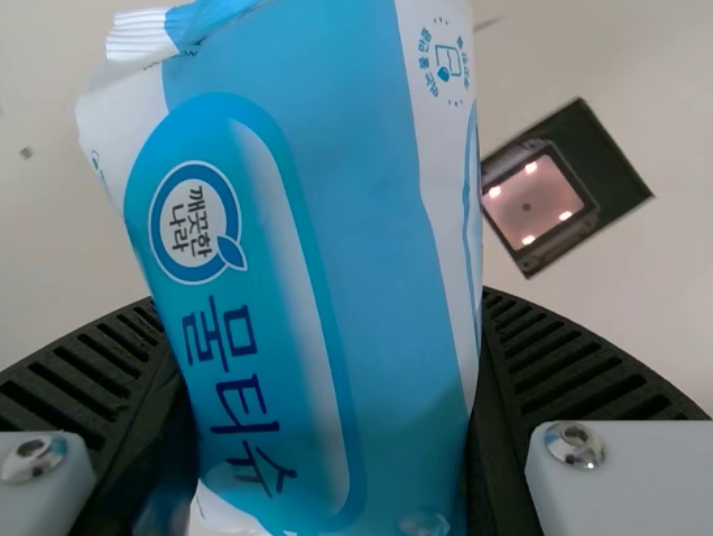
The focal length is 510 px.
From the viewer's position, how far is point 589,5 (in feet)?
0.775

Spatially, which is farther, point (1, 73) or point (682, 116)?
point (1, 73)

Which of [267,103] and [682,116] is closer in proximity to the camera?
[267,103]

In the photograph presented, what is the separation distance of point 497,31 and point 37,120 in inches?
9.96

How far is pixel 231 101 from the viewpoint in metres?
0.076

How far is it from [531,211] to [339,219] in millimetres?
184

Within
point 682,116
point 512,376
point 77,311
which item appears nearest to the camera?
point 512,376

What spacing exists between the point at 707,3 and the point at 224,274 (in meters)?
0.267

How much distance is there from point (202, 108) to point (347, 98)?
0.022 meters

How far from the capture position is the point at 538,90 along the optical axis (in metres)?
0.240

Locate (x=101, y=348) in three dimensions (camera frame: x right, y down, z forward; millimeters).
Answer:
(-47, 15, 96)

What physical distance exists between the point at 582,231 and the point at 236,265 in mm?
200

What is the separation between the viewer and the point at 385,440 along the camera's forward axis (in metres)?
0.084

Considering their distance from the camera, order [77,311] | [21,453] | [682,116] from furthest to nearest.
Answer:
1. [77,311]
2. [682,116]
3. [21,453]

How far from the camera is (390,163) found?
3.02 inches

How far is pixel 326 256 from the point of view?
0.258 ft

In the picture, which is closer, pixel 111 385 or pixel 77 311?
pixel 111 385

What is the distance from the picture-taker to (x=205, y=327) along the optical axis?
0.277 ft

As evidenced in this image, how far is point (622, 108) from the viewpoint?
0.764ft

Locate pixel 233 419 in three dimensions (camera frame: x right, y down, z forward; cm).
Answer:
(-2.1, 2.6, 8.7)

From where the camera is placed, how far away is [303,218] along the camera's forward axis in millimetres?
78

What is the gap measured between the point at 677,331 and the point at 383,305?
0.206m

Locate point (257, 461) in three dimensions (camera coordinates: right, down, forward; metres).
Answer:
(-0.017, 0.033, 0.089)
